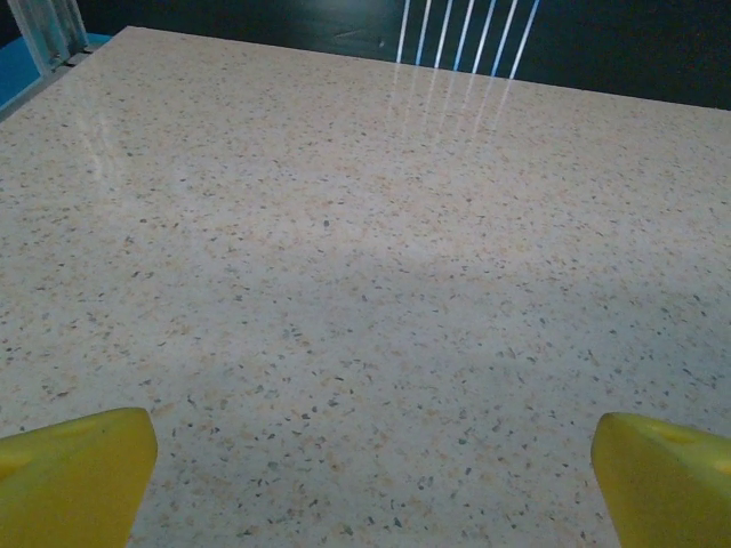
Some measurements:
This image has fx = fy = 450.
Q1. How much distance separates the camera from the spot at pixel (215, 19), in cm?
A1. 41.1

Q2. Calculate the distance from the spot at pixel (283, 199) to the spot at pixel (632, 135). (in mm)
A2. 303

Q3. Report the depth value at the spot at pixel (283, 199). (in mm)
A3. 264

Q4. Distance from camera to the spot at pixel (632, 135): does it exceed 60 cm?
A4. no

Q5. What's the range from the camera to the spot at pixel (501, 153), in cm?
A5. 32.8

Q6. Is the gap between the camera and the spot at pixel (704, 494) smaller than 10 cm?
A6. yes

